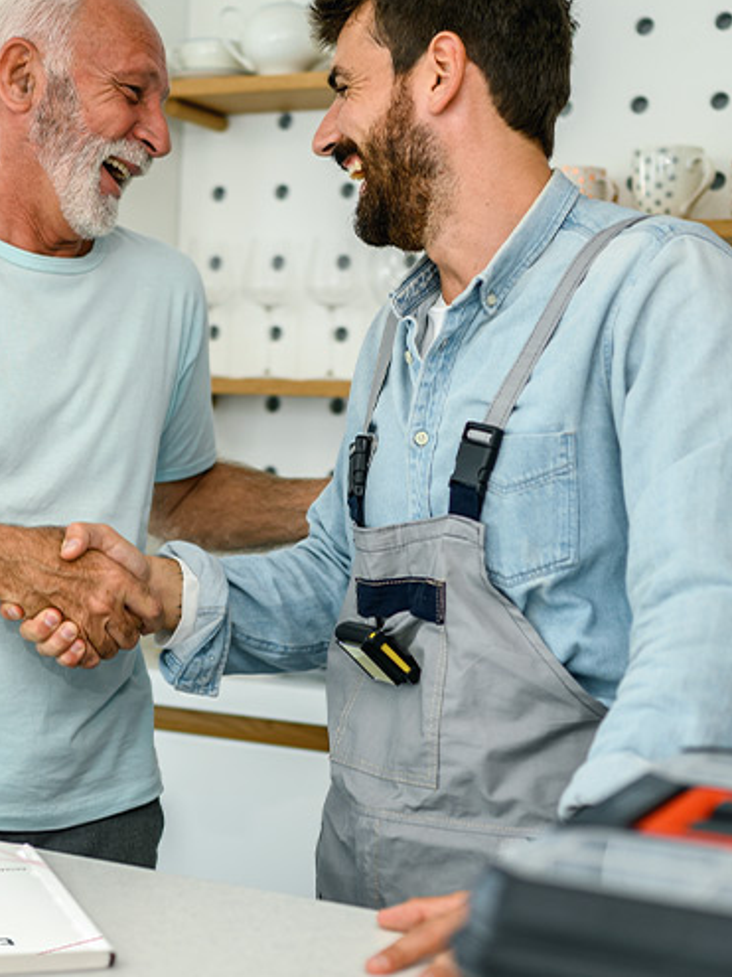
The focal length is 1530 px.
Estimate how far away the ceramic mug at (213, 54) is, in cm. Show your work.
Edges: (177, 67), (249, 67)
Physical size ≈ 14.3 cm
Apparent size = 249 - 177 = 72 px
Depth = focal length × physical size / apparent size = 1530 × 14.3 / 72 = 303.9 cm
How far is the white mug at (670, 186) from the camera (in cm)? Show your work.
Edges: (627, 180), (713, 180)
Physical size ≈ 15.1 cm
Apparent size = 713 - 627 = 86 px
Depth = focal length × physical size / apparent size = 1530 × 15.1 / 86 = 268.6 cm
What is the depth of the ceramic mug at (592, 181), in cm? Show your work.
Edges: (561, 167), (616, 200)
Physical size ≈ 11.4 cm
Apparent size = √((616 - 561)² + (200 - 167)²) = 64 px
Depth = focal length × physical size / apparent size = 1530 × 11.4 / 64 = 272.5 cm
